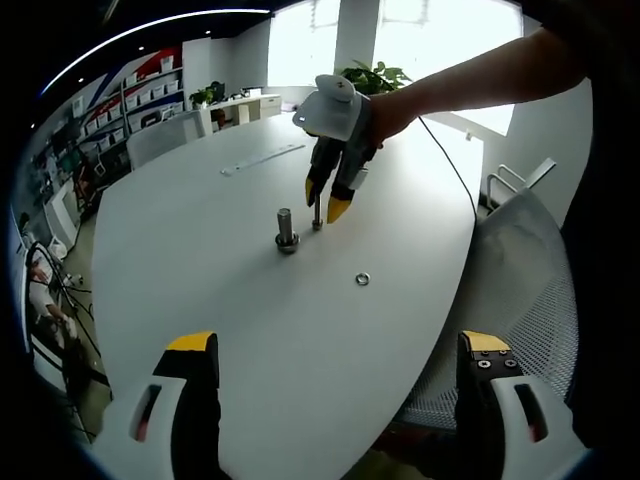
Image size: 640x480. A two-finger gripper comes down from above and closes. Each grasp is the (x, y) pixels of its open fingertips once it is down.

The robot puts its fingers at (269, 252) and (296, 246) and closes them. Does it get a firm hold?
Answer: No

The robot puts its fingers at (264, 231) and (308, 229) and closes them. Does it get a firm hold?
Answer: Yes

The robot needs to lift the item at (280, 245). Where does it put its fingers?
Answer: [[273, 232], [298, 227]]

